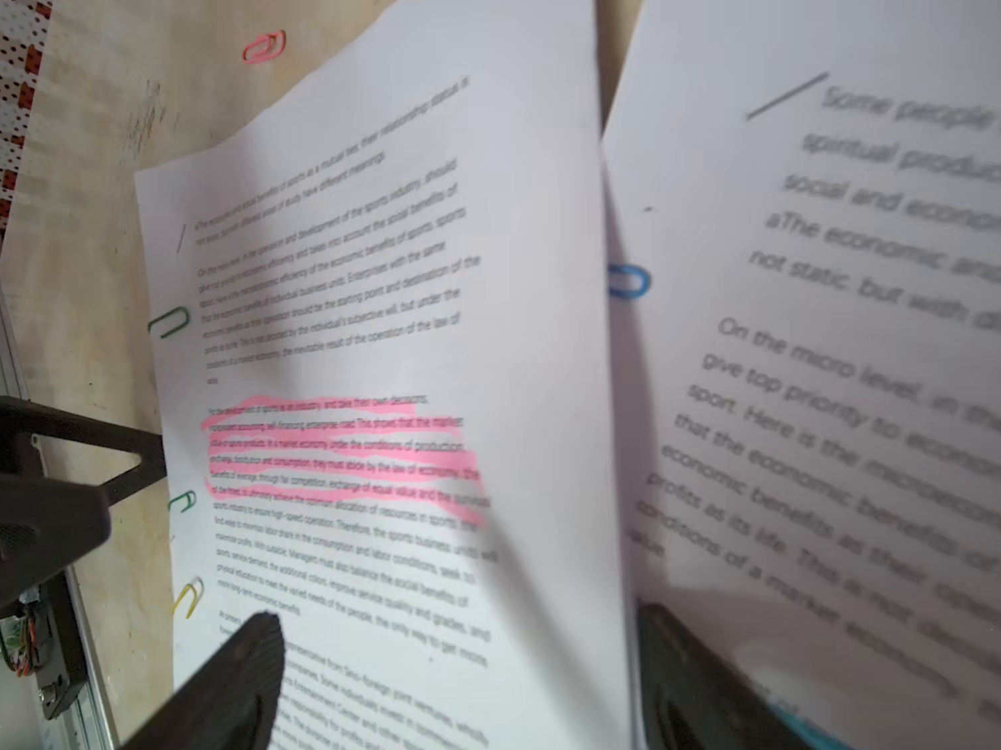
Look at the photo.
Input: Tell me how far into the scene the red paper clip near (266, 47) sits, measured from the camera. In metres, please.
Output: 0.176
